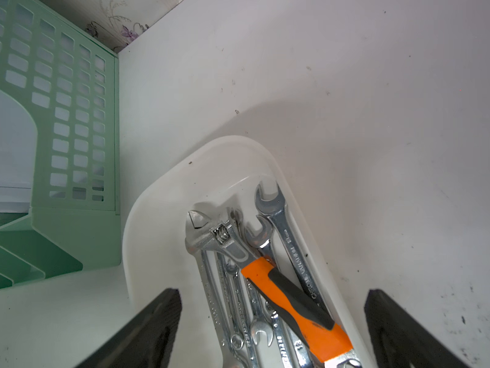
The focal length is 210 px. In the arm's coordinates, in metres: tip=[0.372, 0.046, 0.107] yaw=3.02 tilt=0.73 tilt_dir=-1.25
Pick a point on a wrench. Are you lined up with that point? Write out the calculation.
Wrench: at (294, 306)
Going straight down, the gripper lands at: (308, 263)
Error right in the picture: about -0.008 m
Error up in the picture: about -0.028 m
Picture right, in the arm's axes = (cos(yaw), sin(yaw)) = (cos(3.02), sin(3.02)) = (-0.993, 0.121)
Picture up, in the arm's axes = (-sin(yaw), cos(yaw)) = (-0.121, -0.993)
Move = error right * picture right + error up * picture up = -0.008 * (-0.993, 0.121) + (-0.028) * (-0.121, -0.993) = (0.011, 0.027) m
Target = tip + move = (0.372, 0.046) + (0.011, 0.027) = (0.383, 0.073) m
Distance to move = sqrt(0.011^2 + 0.027^2) = 0.029 m
Lined up (within 0.02 m)? 0.029 >= 0.02, so no
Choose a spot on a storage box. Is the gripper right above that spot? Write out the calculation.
Storage box: at (151, 204)
Going straight down, the gripper lands at: (308, 263)
Error right in the picture: about -0.143 m
Error up in the picture: about 0.049 m
Picture right, in the arm's axes = (cos(yaw), sin(yaw)) = (cos(3.02), sin(3.02)) = (-0.993, 0.121)
Picture up, in the arm's axes = (-sin(yaw), cos(yaw)) = (-0.121, -0.993)
Move = error right * picture right + error up * picture up = -0.143 * (-0.993, 0.121) + 0.049 * (-0.121, -0.993) = (0.136, -0.066) m
Target = tip + move = (0.372, 0.046) + (0.136, -0.066) = (0.508, -0.020) m
Distance to move = sqrt(0.136^2 + (-0.066)^2) = 0.151 m
Lined up (within 0.02 m)? 0.151 >= 0.02, so no
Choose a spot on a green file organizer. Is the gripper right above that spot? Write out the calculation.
Green file organizer: at (68, 134)
Going straight down, the gripper lands at: (308, 263)
Error right in the picture: about -0.289 m
Error up in the picture: about 0.135 m
Picture right, in the arm's axes = (cos(yaw), sin(yaw)) = (cos(3.02), sin(3.02)) = (-0.993, 0.121)
Picture up, in the arm's axes = (-sin(yaw), cos(yaw)) = (-0.121, -0.993)
Move = error right * picture right + error up * picture up = -0.289 * (-0.993, 0.121) + 0.135 * (-0.121, -0.993) = (0.271, -0.169) m
Target = tip + move = (0.372, 0.046) + (0.271, -0.169) = (0.643, -0.123) m
Distance to move = sqrt(0.271^2 + (-0.169)^2) = 0.319 m
Lined up (within 0.02 m)? 0.319 >= 0.02, so no
